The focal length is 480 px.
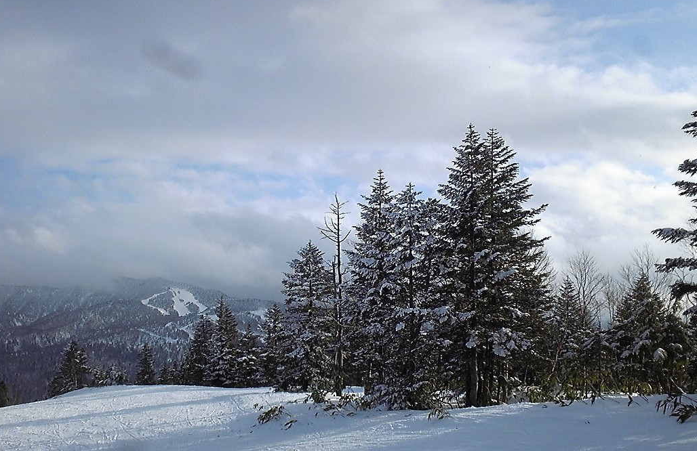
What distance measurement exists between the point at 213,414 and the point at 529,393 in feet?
42.8

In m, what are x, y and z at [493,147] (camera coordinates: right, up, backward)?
(6.53, 3.51, -21.53)

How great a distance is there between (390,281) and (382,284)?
1.23 ft

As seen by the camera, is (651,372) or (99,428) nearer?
(651,372)

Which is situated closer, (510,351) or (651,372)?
(651,372)

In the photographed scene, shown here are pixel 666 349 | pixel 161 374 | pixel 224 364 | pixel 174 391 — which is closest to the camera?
pixel 666 349

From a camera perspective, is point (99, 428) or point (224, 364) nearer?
point (99, 428)

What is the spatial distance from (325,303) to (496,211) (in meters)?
11.8

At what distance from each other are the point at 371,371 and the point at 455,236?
22.7 feet

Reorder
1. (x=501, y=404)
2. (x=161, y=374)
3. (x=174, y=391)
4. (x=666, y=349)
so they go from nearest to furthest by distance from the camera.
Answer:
(x=666, y=349), (x=501, y=404), (x=174, y=391), (x=161, y=374)

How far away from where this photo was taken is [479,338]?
1869cm

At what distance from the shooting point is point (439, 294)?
19.1 metres

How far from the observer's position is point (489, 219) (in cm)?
2023

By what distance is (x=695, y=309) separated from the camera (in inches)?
535

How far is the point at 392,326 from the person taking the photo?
711 inches

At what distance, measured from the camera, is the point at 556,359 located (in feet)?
77.5

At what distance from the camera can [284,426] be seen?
17.3m

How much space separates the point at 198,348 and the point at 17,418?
31.1m

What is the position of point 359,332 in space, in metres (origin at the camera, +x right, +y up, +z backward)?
(0.46, -4.37, -19.57)

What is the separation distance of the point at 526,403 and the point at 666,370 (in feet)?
14.1

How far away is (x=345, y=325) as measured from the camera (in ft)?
70.4

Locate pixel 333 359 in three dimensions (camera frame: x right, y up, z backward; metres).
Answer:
(-0.85, -7.86, -27.92)

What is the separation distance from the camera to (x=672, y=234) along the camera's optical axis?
13376 millimetres
